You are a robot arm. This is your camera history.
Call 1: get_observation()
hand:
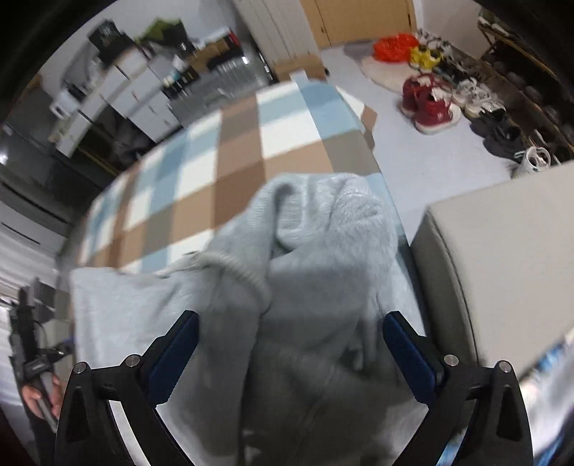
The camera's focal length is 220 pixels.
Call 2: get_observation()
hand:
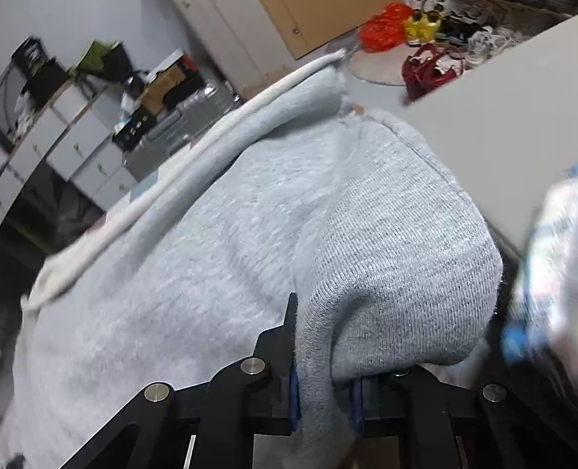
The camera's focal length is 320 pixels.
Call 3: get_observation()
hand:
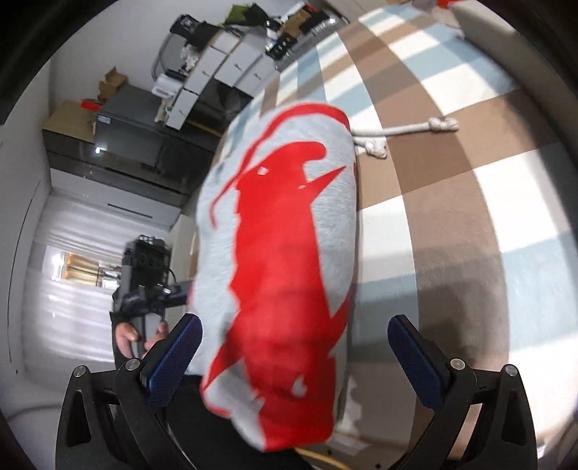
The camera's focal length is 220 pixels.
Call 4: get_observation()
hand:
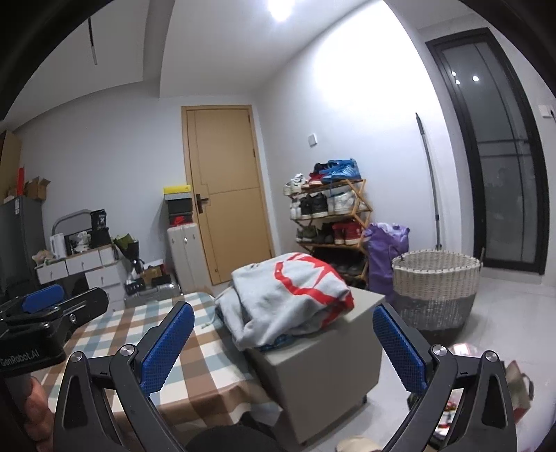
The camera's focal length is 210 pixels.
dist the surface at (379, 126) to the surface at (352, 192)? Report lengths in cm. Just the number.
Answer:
46.8
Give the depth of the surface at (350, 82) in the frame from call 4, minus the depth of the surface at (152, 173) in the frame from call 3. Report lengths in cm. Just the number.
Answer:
-76.4
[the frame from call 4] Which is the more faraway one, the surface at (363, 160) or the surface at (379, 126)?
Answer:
surface at (363, 160)
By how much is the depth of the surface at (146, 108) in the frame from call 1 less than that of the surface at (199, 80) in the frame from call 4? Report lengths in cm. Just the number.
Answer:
82.1
